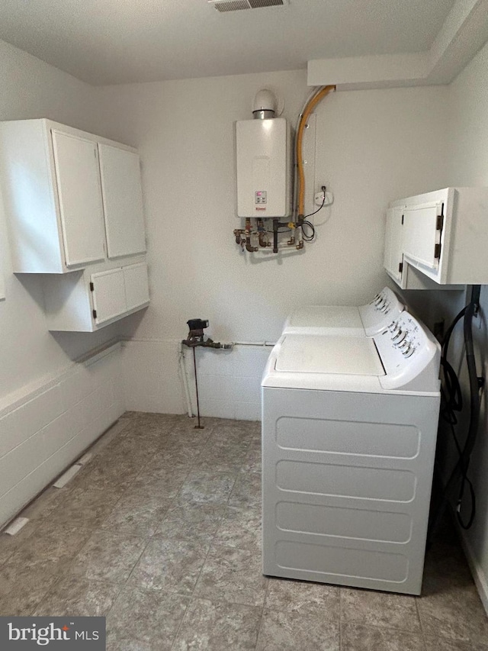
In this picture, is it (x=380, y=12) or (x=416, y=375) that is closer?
(x=416, y=375)

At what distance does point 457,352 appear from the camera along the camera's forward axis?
231cm

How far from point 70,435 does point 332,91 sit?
2852 mm

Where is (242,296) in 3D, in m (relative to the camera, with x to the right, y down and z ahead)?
(-0.01, -0.22, 3.32)

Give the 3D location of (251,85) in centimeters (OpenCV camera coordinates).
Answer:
(5, -163, 297)

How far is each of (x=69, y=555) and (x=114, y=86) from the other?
3036 mm

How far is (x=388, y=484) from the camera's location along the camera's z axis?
5.80 feet

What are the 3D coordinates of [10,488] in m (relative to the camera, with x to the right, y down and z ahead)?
(-1.26, 0.87, 2.35)

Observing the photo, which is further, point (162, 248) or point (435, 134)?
point (162, 248)

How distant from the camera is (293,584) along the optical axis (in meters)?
1.95

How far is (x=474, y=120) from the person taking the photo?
2.26 metres

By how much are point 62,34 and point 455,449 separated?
9.72ft

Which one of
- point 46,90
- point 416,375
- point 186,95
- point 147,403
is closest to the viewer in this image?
point 416,375

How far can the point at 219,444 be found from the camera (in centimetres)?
315

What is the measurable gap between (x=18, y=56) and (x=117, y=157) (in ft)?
2.39

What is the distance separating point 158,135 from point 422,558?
10.00 ft

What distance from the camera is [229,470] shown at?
282 centimetres

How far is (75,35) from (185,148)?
103 cm

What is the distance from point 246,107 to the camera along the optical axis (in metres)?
3.01

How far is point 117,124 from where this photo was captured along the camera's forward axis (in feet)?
10.6

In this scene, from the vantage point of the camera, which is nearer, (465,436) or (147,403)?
(465,436)

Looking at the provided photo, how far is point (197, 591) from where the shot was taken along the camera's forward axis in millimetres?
1903

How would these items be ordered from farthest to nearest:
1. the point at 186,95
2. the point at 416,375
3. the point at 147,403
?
the point at 147,403, the point at 186,95, the point at 416,375
